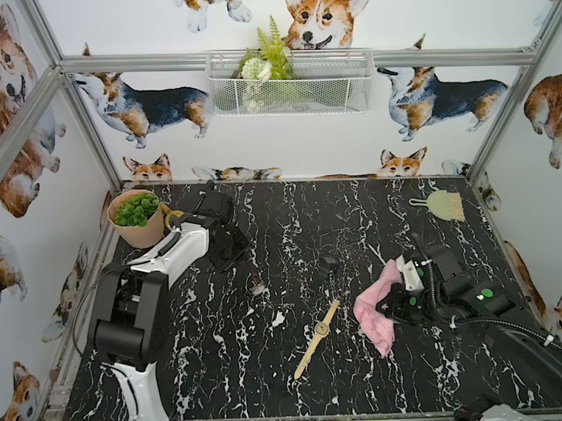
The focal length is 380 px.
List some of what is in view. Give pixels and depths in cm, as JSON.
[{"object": "green fern white flower", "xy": [270, 62], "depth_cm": 83.4}, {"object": "terracotta pot green plant", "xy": [137, 214], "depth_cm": 96.8}]
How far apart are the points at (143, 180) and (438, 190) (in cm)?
97.8
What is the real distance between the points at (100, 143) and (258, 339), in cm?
74.0
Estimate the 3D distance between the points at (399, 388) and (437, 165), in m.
0.742
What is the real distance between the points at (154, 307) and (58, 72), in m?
0.727
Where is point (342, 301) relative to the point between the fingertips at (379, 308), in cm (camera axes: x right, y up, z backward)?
-5.2, -2.3, -16.3
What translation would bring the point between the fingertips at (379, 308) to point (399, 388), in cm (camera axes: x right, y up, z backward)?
5.2, -18.5, -2.9
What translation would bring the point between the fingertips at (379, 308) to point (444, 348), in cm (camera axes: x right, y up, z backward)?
17.4, -11.5, -8.0
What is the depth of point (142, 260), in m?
0.557
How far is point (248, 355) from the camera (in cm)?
87.6
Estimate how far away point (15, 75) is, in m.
0.801
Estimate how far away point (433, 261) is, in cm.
61.8
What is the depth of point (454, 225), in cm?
112.8
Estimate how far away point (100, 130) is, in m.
1.113
